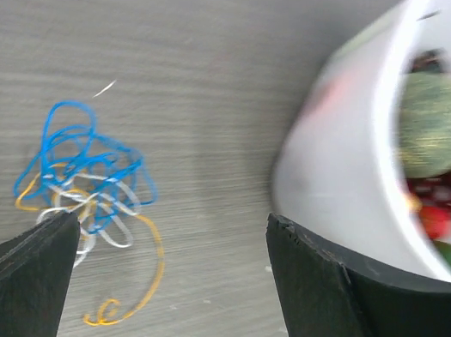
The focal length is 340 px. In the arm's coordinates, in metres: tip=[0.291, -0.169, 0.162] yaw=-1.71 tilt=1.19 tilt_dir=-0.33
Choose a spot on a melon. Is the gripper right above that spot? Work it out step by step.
Melon: pixel (425, 123)
Where the gripper would land: (95, 246)
Error right in the image: about 0.305 m
Error up in the image: about 0.125 m
Image right, in the arm's axes = (cos(yaw), sin(yaw)) = (cos(-1.71), sin(-1.71)) = (-0.139, -0.990)
Image up, in the arm's axes = (-sin(yaw), cos(yaw)) = (0.990, -0.139)
Move = error right * image right + error up * image up = 0.305 * (-0.139, -0.990) + 0.125 * (0.990, -0.139) = (0.081, -0.319) m
Target = tip + move = (0.291, -0.169) + (0.081, -0.319) = (0.372, -0.488) m
Length of the move = sqrt(0.081^2 + (-0.319)^2) = 0.329 m
Lined up (within 0.02 m)? 0.329 >= 0.02, so no
